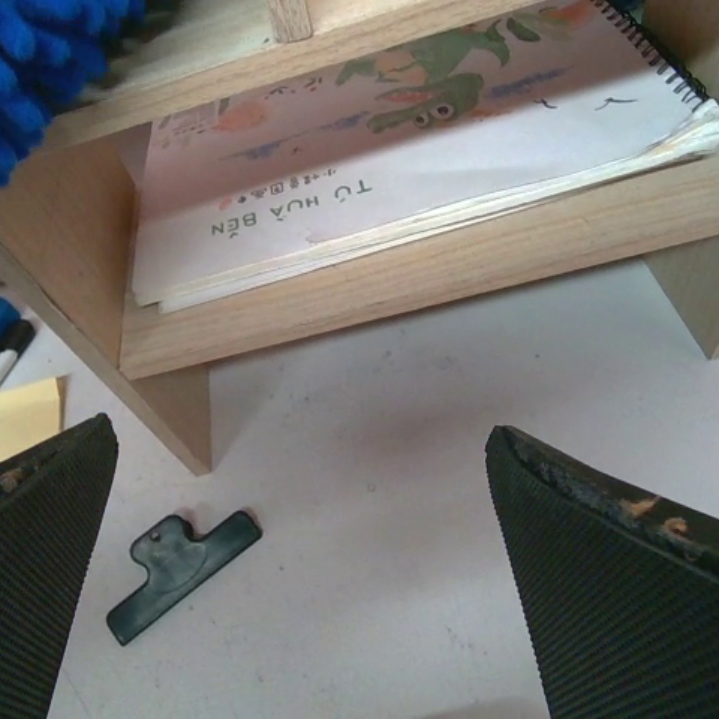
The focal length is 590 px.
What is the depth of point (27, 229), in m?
0.240
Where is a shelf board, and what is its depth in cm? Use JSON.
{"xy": [713, 195], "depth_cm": 26.0}
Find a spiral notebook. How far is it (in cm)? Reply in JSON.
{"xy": [463, 126], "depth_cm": 29.8}
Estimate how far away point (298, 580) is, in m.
0.336
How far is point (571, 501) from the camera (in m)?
0.103
